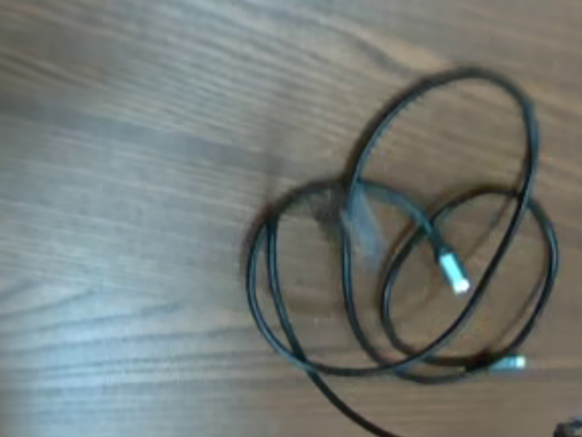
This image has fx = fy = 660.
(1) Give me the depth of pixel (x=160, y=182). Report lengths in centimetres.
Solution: 31.9 centimetres.
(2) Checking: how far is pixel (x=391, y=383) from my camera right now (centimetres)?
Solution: Around 42.8 centimetres.
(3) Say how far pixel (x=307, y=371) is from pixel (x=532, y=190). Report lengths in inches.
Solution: They're about 6.7 inches apart.
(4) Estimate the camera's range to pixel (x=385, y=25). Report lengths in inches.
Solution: About 12.7 inches from the camera.
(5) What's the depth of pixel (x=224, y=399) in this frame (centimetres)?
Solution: About 39.1 centimetres.
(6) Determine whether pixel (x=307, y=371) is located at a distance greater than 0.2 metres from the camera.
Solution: yes
